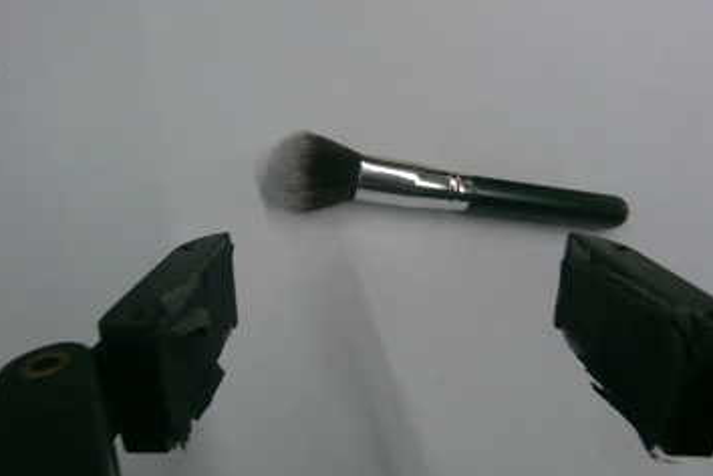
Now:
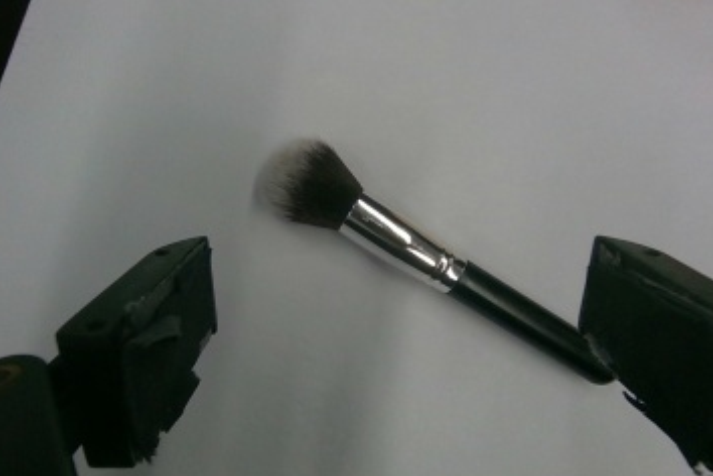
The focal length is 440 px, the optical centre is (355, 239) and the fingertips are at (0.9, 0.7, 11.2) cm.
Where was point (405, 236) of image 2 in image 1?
[412, 176]
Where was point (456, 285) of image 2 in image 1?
[472, 197]
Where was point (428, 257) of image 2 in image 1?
[438, 184]
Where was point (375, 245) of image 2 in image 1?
[388, 193]
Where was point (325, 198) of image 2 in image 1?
[332, 174]
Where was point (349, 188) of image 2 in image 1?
[350, 161]
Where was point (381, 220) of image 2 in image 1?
[387, 172]
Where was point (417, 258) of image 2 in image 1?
[430, 189]
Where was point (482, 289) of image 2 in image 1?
[496, 191]
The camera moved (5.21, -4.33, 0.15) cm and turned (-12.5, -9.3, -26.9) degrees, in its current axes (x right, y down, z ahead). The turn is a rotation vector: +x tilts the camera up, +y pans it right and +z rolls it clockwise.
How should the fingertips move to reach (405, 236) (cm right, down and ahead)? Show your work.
Match in image 1: (412, 176)
Lens distortion: small
With the camera's turn undone = (412, 176) rotated by (12.5, 9.3, 26.9) degrees = (538, 126)
Shift in x = 538 − 405 = 133 px
Pixels from centre = 538 − 355 = 183 px
Depth = (focal length × move right − pixels from centre × move ahead) ÷ shift = (440 × 5.21 − 183 × 0.15) ÷ 133 = (2292.4 − 27.45) ÷ 133 = 2264.95 ÷ 133 = 17.0 cm
Right of the camera = (x − centre x) × depth ÷ focal length = (405 − 355) × 17.0 ÷ 440 = 1.9 cm
Down from the camera = (y − centre y) × depth ÷ focal length = (236 − 239) × 17.0 ÷ 440 = -0.1 cm
From the fingertips = (right, down, depth) − fingertips = (1.9, -0.1, 17.0) − (0.9, 0.7, 11.2) = (1.0, -0.8, 5.8) cm
Between the fingers? no
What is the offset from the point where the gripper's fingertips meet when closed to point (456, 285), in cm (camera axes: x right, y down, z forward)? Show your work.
Match in image 1: (472, 197)
Lens distortion: small
With the camera's turn undone = (472, 197) rotated by (12.5, 9.3, 26.9) degrees = (586, 176)
Shift in x = 586 − 456 = 130 px
Pixels from centre = 586 − 355 = 231 px
Depth = (focal length × move right − pixels from centre × move ahead) ÷ shift = (440 × 5.21 − 231 × 0.15) ÷ 130 = (2292.4 − 34.65) ÷ 130 = 2257.75 ÷ 130 = 17.4 cm
Right of the camera = (x − centre x) × depth ÷ focal length = (456 − 355) × 17.4 ÷ 440 = 4.0 cm
Down from the camera = (y − centre y) × depth ÷ focal length = (285 − 239) × 17.4 ÷ 440 = 1.8 cm
From the fingertips = (right, down, depth) − fingertips = (4.0, 1.8, 17.4) − (0.9, 0.7, 11.2) = (3.1, 1.1, 6.2) cm
Between the fingers? no
